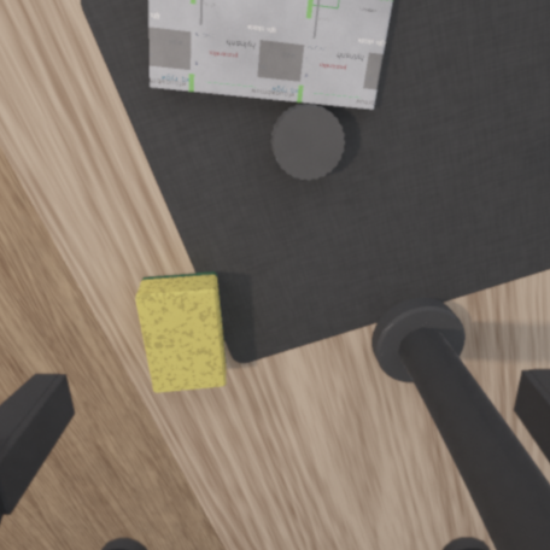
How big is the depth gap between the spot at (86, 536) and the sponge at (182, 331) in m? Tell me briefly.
Close to 1.126m.
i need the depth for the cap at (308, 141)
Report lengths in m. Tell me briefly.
About 0.365m.
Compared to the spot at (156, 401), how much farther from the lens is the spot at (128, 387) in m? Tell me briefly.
Estimated 0.813m.
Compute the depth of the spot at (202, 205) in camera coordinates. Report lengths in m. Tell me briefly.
Somewhere near 0.400m.
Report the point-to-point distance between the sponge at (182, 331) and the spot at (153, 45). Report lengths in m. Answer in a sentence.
I get 0.222m.
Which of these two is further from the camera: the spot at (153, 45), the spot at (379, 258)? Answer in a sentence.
The farther one is the spot at (379, 258).
